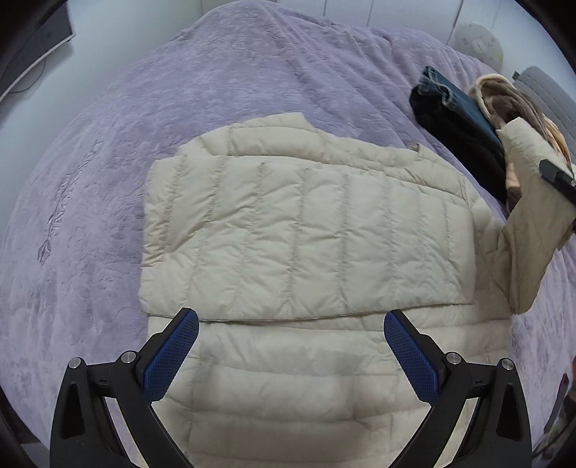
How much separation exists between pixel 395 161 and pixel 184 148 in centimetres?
25.3

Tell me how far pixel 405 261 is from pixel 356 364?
98 millimetres

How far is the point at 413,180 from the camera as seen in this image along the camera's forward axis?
0.234m

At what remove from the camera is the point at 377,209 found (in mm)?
193

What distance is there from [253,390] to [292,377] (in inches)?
1.23

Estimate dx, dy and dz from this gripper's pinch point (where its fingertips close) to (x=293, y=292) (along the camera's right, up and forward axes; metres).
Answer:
(0.003, -0.002, 0.036)

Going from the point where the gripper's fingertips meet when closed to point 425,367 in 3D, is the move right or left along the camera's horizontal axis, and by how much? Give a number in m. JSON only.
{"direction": "right", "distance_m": 0.051}

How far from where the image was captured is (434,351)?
67 mm

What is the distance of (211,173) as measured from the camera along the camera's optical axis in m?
0.191

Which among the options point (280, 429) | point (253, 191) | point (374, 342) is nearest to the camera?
point (280, 429)

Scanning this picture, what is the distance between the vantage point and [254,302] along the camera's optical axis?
0.161 meters

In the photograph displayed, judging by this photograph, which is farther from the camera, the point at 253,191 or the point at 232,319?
the point at 253,191

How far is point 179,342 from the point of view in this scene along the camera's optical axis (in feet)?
0.279

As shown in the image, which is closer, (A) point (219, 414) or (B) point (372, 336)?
(A) point (219, 414)

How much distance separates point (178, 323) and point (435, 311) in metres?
0.215

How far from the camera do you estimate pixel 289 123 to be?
0.232m

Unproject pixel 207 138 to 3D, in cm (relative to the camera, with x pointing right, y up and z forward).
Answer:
(-9.4, 12.1, 21.9)

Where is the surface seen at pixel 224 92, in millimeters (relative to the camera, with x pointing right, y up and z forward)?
(-122, 280, 324)

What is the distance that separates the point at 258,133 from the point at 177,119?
0.573 feet

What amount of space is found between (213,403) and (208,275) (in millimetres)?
104

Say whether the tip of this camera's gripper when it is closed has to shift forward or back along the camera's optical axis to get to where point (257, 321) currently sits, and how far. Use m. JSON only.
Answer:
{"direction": "forward", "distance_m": 0.033}

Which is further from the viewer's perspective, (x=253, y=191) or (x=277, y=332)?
(x=253, y=191)

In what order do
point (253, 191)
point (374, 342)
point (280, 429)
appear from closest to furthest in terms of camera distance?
point (280, 429)
point (374, 342)
point (253, 191)

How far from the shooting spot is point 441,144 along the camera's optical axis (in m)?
0.305

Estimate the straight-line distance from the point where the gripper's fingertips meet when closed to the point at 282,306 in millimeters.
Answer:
35

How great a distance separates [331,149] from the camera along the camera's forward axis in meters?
0.231

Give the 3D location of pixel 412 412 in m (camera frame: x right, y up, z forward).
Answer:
(0.109, -0.149, 0.131)
